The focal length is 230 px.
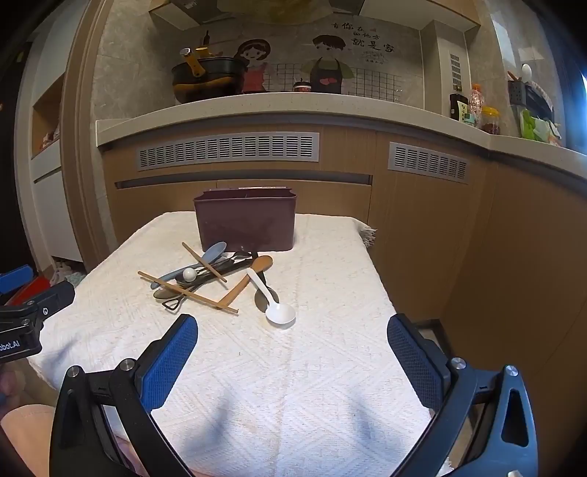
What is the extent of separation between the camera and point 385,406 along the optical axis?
159mm

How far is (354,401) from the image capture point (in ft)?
0.553

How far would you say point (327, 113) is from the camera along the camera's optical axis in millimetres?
491

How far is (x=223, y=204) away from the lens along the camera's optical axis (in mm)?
378

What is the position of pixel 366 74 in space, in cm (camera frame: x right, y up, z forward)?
(37.8, 88.9, 84.7)

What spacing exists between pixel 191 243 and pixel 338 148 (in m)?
0.433

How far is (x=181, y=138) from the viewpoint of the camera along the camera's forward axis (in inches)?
21.79

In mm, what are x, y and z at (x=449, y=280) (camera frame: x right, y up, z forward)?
(595, -120, 696)

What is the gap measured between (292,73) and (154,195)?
876 millimetres

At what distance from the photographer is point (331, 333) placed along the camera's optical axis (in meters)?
0.250

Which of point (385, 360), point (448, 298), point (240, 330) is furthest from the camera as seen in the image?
point (448, 298)

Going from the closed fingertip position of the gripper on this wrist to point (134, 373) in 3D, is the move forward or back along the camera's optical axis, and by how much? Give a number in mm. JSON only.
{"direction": "back", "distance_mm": 71}

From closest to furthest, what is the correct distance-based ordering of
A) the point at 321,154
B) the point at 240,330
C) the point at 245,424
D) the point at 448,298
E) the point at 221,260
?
the point at 245,424, the point at 240,330, the point at 221,260, the point at 321,154, the point at 448,298

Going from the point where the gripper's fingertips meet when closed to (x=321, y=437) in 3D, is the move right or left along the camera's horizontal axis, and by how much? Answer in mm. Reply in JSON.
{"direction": "right", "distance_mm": 23}

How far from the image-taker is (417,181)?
55.8 cm

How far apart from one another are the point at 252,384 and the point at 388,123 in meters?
0.634

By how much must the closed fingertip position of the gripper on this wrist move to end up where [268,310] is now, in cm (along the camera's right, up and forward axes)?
(-3.0, -3.9, 14.4)

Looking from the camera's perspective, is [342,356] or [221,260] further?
[221,260]

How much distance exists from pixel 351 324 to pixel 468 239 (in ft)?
2.170

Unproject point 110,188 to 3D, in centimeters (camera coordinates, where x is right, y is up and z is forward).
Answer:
(-69.3, 23.4, 63.3)

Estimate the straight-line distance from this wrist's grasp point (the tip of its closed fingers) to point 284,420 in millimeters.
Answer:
114

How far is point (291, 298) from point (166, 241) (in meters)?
0.332

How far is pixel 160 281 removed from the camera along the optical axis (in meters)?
0.310

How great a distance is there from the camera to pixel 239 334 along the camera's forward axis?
9.62 inches

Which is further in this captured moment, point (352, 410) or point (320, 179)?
point (320, 179)

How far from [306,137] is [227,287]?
433 mm

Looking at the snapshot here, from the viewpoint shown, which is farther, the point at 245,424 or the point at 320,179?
the point at 320,179
